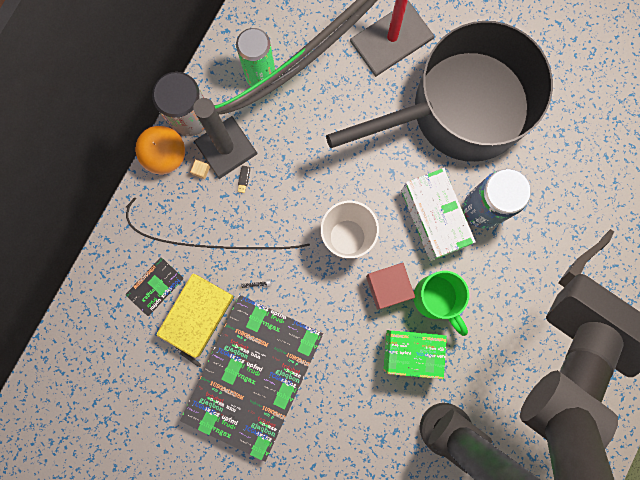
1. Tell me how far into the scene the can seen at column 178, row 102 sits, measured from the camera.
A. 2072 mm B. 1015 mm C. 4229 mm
B.
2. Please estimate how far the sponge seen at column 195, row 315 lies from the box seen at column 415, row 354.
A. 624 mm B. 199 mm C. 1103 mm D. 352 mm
D.
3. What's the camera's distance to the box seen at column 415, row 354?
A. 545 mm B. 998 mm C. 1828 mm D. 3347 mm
B.
